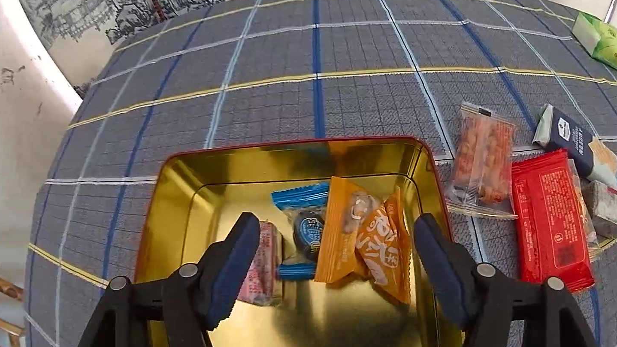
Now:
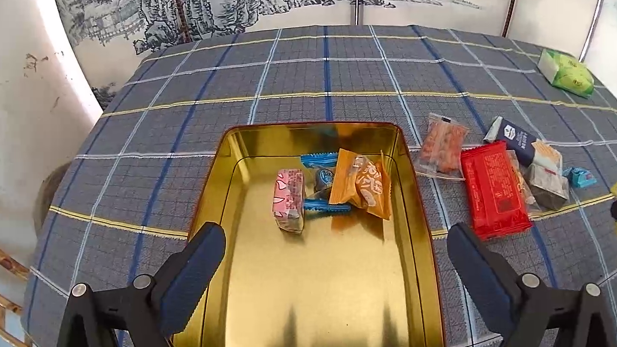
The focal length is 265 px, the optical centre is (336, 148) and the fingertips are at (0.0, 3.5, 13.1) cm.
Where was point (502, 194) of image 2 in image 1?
[563, 238]
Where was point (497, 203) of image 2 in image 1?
[556, 252]
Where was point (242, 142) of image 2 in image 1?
[189, 174]
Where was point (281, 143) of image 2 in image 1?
[248, 167]
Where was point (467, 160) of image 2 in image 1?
[517, 180]
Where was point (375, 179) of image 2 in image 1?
[387, 245]
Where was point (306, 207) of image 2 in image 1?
[282, 277]
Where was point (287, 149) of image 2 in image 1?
[256, 174]
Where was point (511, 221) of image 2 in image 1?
[570, 278]
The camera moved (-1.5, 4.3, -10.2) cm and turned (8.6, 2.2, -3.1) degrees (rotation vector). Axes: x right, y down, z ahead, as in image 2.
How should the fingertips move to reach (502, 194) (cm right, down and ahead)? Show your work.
In image 1: (563, 238)
Lens distortion: too large to triangulate
Depth by eye ≈ 22.1 cm
Right of the camera ≈ 16.3 cm
Down from the camera ≈ 4.5 cm
From the fingertips = (right, down, depth) − fingertips = (16.3, 4.5, 22.1) − (0.0, 3.5, 13.1) = (16.3, 1.0, 9.0) cm
Between the fingers? no
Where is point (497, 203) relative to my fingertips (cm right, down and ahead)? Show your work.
In image 1: (556, 252)
Lens distortion: too large to triangulate
Depth by eye ≈ 21.8 cm
Right of the camera ≈ 15.6 cm
Down from the camera ≈ 5.4 cm
From the fingertips = (right, down, depth) − fingertips = (15.6, 5.4, 21.8) − (0.0, 3.5, 13.1) = (15.6, 1.9, 8.7) cm
Between the fingers? no
